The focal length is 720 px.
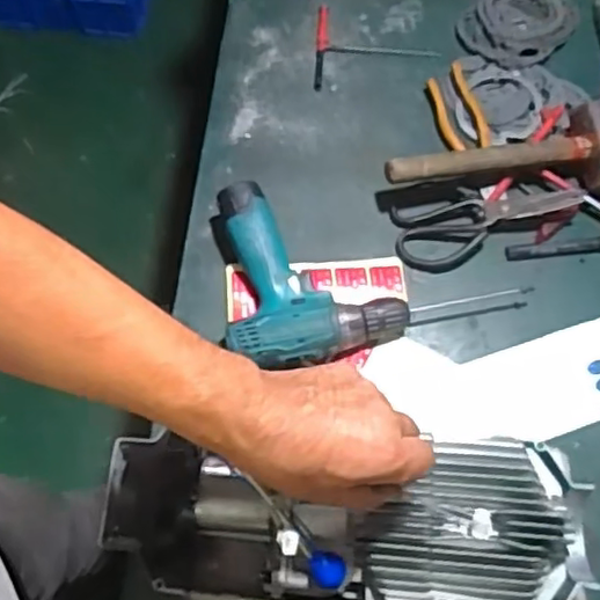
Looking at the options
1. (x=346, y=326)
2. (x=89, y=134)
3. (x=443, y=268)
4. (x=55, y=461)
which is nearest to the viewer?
(x=346, y=326)

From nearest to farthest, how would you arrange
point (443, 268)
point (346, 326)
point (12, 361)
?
point (12, 361)
point (346, 326)
point (443, 268)

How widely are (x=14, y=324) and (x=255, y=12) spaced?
0.685 m

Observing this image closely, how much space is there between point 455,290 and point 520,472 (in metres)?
0.278

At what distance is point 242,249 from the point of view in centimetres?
74.4

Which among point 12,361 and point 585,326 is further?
point 585,326

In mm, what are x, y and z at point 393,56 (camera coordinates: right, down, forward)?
(119, -313, 905)

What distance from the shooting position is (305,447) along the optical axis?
0.435 metres

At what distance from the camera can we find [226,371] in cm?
43.2

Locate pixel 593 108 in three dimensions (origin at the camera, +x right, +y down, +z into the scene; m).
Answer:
(0.332, -0.218, 0.812)

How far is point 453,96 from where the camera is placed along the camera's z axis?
87.0cm

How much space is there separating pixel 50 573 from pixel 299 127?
59.9cm

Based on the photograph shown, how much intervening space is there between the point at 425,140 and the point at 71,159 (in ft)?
3.683

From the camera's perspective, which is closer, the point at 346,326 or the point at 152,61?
the point at 346,326

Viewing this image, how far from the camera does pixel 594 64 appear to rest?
34.95 inches

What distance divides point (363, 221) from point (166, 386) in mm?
454

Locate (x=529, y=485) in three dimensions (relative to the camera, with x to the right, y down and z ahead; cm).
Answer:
(16.4, 13.2, 52.8)

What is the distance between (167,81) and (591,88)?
1.134 metres

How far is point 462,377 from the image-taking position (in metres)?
0.746

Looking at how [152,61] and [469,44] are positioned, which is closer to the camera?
[469,44]

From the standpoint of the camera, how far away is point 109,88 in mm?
1746

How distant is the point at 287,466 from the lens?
435 mm

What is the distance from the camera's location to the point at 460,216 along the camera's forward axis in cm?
80.5
